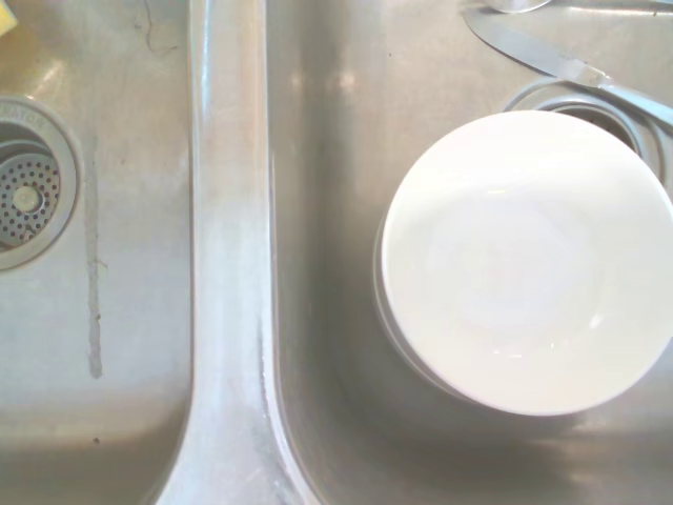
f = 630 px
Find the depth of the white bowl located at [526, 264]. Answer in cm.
Roughly 30.4 cm.
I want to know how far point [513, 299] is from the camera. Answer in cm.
Looks like 30.2 cm.
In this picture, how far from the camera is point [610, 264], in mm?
It's 301 mm away.
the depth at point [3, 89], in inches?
Depth: 16.4 in.
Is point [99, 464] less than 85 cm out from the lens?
yep
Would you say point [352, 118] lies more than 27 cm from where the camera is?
yep
